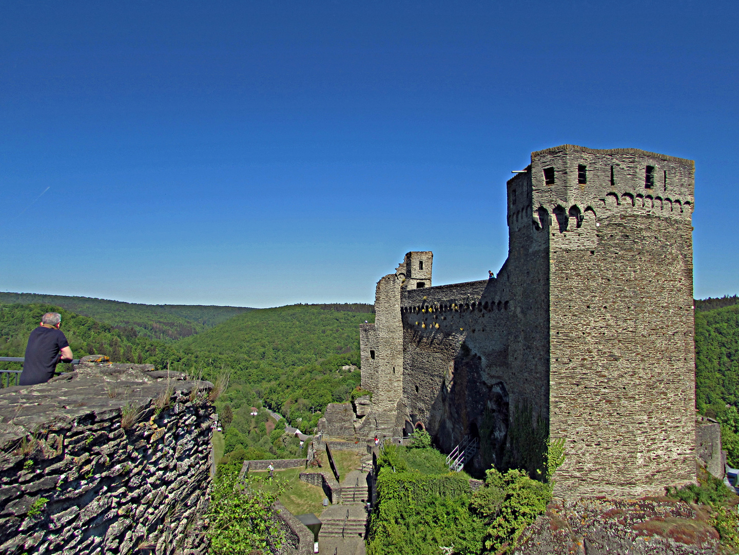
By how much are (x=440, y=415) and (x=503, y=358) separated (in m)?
6.77

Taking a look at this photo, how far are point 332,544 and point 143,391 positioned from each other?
52.9 ft

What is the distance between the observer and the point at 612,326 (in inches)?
532

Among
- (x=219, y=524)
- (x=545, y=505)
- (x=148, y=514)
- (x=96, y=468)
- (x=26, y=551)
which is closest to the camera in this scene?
(x=26, y=551)

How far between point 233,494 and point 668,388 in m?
13.4

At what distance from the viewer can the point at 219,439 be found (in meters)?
50.8

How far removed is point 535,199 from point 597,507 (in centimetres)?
986

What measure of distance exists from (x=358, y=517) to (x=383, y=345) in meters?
10.5

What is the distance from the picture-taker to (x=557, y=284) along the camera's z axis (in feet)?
45.2

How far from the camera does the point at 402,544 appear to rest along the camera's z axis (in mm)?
15367

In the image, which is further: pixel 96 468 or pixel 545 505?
pixel 545 505

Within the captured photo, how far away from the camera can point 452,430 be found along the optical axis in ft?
71.4

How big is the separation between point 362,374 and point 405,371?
127 inches

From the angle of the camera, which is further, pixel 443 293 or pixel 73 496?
pixel 443 293

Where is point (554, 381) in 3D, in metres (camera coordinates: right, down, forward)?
(5.88, 3.30, 13.52)

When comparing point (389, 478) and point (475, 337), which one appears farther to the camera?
point (475, 337)

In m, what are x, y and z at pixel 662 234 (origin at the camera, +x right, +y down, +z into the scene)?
(9.61, -1.41, 13.96)

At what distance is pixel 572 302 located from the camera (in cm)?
1366

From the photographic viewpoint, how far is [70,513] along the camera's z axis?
4.09 m

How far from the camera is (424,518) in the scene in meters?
15.7

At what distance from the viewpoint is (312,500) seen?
2277 centimetres

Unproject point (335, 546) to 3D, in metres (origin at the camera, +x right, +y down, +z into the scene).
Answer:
(-1.45, 11.43, 18.09)

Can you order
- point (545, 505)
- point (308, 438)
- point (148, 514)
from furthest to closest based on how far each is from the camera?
point (308, 438) > point (545, 505) > point (148, 514)
